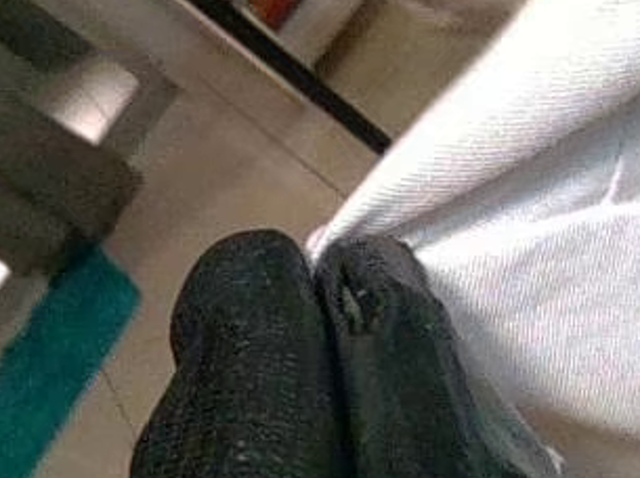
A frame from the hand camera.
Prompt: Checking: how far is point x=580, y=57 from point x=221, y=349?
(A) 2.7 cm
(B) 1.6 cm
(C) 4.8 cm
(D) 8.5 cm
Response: C

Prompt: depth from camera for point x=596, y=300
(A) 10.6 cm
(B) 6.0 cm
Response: A

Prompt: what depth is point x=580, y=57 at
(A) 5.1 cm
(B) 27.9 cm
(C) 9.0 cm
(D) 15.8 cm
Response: C

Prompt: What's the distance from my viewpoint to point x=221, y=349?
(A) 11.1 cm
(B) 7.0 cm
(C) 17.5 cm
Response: B

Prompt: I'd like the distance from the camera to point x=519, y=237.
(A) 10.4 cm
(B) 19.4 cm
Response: A

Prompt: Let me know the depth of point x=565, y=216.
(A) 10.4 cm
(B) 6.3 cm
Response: A

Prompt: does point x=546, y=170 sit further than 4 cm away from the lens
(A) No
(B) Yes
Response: B

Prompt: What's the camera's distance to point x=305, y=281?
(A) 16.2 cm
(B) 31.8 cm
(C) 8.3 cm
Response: C

